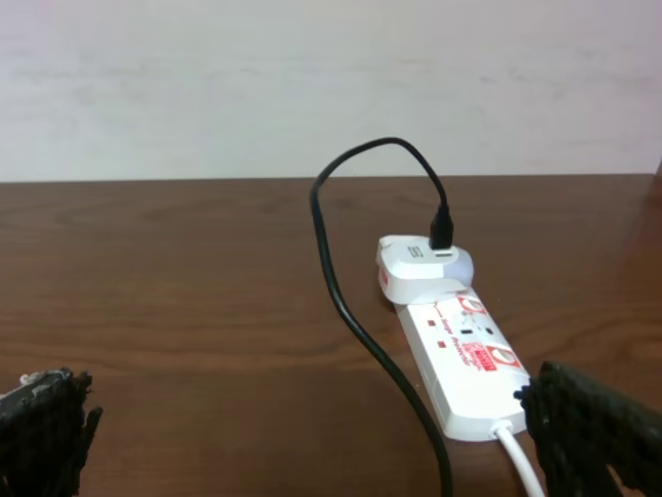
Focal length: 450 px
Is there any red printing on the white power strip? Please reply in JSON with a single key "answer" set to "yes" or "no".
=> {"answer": "yes"}
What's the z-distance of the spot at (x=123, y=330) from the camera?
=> 34.7 centimetres.
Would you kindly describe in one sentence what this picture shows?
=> A white power strip with a white adapter plugged into it sits on a brown wooden surface, with a black cable arching up from the adapter and dark gripper fingers visible at the lower corners.
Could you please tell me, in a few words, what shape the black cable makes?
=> A curved arch
